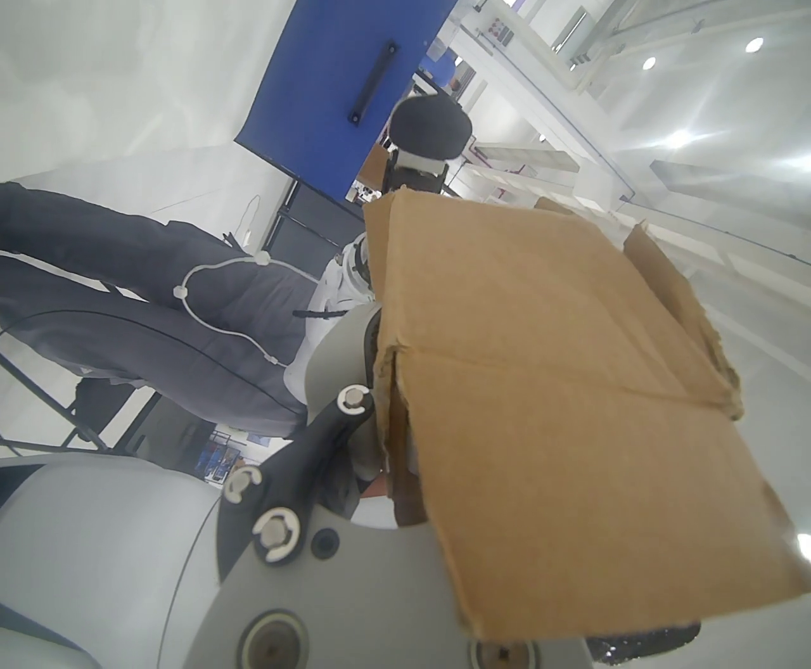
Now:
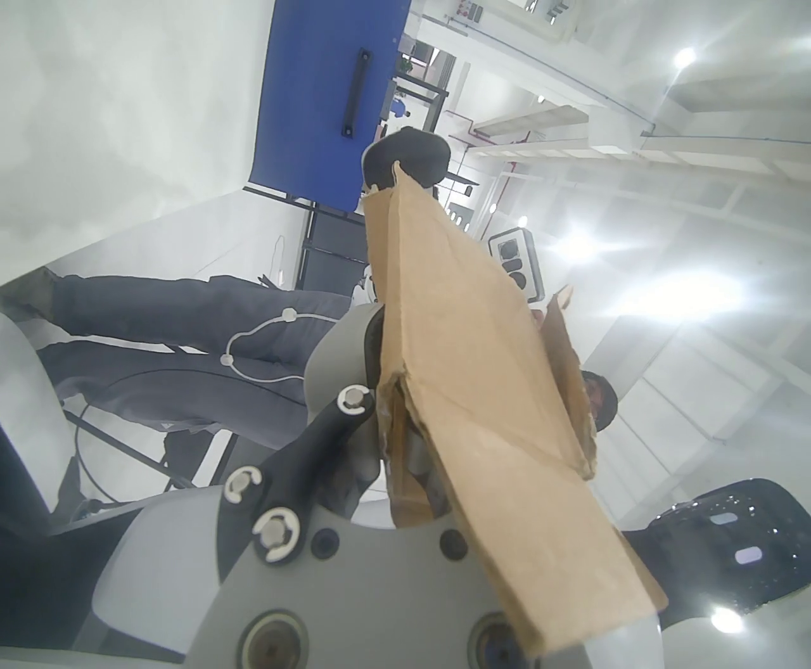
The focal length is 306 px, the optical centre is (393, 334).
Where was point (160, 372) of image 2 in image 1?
[90, 313]
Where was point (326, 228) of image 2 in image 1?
[307, 201]
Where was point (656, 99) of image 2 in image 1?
[641, 169]
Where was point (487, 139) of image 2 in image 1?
[484, 160]
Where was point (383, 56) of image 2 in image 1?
[410, 54]
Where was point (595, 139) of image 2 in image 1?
[579, 190]
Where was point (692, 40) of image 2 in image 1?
[689, 124]
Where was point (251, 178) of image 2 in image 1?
[239, 136]
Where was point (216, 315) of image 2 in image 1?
[167, 265]
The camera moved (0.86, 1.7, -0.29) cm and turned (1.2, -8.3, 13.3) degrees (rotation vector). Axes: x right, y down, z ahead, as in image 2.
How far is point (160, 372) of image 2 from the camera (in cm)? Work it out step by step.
In image 1: (90, 313)
Lens distortion: too large to triangulate
Depth by eye ≈ 71.4 cm
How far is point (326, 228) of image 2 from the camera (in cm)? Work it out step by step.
In image 1: (307, 201)
Lens distortion: small
With the camera's turn undone = (307, 201) rotated by (-1.2, 8.3, -13.3) degrees = (327, 230)
Shift in y = 230 − 228 = 2 px, too small to triangulate
Depth by eye ≈ 422.1 cm
